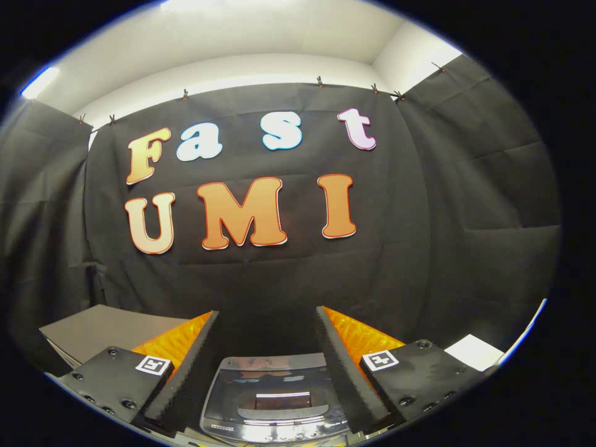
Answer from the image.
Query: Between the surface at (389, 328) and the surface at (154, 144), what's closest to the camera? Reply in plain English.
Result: Of the surface at (389, 328) and the surface at (154, 144), the one in front from the camera's view is the surface at (154, 144).
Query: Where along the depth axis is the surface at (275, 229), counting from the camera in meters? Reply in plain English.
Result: The surface at (275, 229) sits 0.867 metres from the camera.
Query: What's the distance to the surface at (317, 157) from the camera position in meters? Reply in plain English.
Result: The surface at (317, 157) appears at a camera distance of 0.911 metres.
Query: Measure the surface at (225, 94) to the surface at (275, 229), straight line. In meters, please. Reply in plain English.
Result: The straight-line distance between the surface at (225, 94) and the surface at (275, 229) is 0.940 metres.
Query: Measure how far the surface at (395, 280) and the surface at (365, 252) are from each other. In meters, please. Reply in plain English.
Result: Straight-line distance, the surface at (395, 280) to the surface at (365, 252): 0.288 metres.
